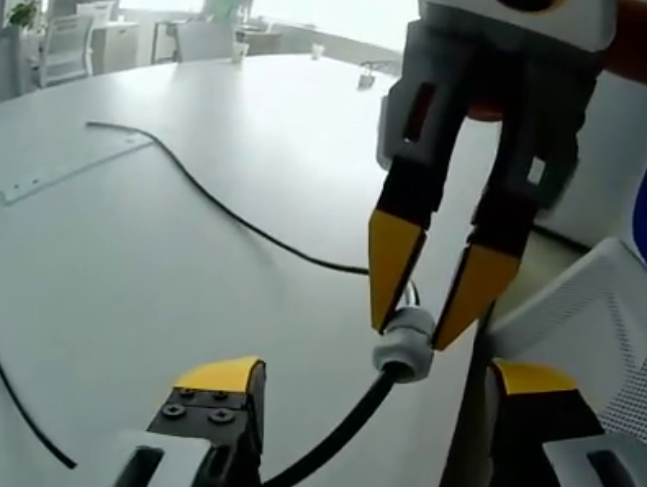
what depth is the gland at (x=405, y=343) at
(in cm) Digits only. 12.4
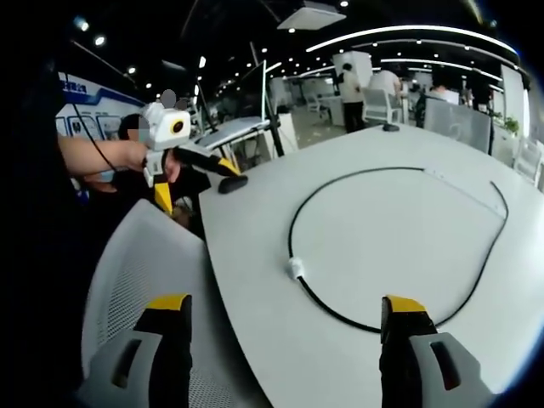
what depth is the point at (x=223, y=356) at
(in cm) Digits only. 17.4
